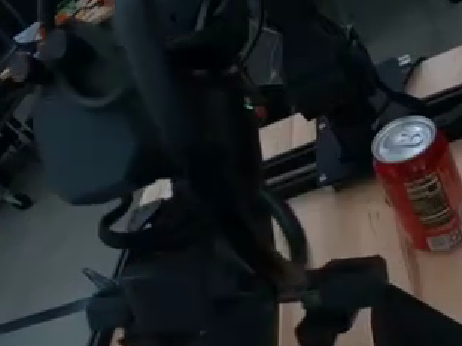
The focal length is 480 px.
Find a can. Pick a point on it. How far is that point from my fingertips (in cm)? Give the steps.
Where the fingertips would meet: at (331, 307), depth ≈ 11.0 cm
Can: at (413, 164), depth ≈ 38.4 cm
Forward = object depth - fingertip depth = 38.4 - 11.0 = 27.4 cm
Right of the fingertips ≈ 9.1 cm
Down from the fingertips ≈ -6.6 cm
Straight-line distance = √(forward² + right² + down²) = √(27.4² + 9.1² + (-6.6)²) = 29.6 cm
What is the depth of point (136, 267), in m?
0.243
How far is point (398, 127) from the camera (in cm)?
40.6
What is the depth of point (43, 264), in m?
2.726
